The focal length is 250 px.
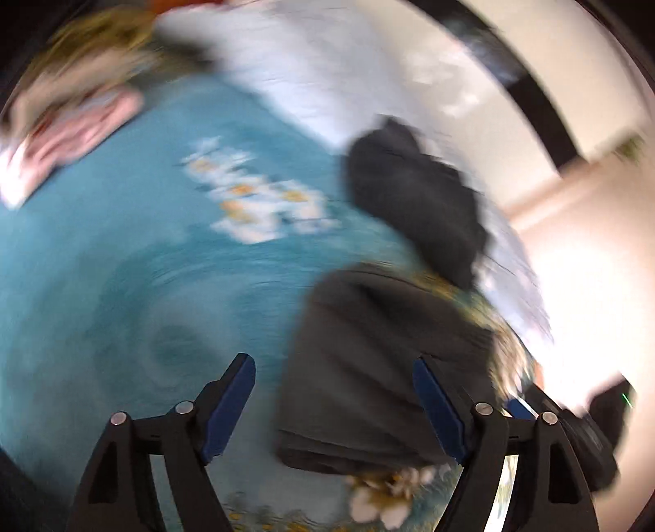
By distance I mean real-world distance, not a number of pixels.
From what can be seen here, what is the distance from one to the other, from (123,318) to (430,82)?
68.87 inches

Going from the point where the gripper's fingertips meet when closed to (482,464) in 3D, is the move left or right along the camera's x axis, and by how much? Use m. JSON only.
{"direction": "right", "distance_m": 0.041}

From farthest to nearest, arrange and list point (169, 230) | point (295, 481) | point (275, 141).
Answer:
point (275, 141), point (169, 230), point (295, 481)

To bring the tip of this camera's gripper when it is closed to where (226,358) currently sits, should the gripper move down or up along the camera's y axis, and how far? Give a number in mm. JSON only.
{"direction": "down", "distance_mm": 29}

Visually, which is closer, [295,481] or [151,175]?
[295,481]

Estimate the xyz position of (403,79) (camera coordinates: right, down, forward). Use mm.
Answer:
(445, -1268, 1114)

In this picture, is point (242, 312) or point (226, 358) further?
point (242, 312)

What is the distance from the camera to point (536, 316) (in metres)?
0.722

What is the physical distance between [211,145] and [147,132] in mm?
103

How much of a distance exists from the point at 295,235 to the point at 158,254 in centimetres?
16.4

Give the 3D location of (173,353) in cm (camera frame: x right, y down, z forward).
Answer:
(-13.1, 5.6, 17.4)

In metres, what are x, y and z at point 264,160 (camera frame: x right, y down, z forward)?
(-0.099, -0.185, 0.330)

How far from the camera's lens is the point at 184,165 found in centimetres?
25.1

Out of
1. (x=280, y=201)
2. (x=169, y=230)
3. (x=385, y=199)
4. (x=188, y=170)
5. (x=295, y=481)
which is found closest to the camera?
(x=295, y=481)

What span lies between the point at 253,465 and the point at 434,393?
17.3cm

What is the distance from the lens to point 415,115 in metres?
0.868

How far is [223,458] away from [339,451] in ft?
0.321

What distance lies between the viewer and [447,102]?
1.134 meters

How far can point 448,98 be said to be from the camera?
111.6 centimetres

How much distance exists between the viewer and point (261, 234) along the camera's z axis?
27.8cm

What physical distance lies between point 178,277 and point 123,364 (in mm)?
96

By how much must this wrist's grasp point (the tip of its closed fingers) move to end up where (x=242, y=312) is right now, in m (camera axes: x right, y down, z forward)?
(-0.083, -0.010, 0.097)

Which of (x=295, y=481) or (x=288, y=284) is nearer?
(x=295, y=481)

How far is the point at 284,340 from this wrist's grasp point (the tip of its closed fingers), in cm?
12.0

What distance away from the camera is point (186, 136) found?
10.49 inches

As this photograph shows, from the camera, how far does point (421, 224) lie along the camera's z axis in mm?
416

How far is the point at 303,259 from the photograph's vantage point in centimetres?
29.7
